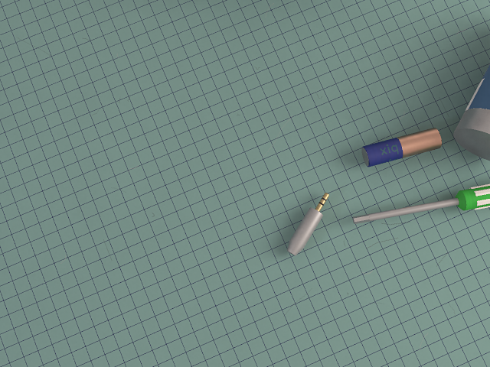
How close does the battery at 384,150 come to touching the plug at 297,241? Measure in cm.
3.2
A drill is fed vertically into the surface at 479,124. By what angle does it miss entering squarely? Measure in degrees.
40
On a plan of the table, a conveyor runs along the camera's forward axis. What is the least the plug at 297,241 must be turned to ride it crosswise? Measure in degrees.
58
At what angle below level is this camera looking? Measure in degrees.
81
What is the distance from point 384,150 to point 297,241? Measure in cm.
8.2
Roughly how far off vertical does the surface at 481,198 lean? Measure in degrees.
82
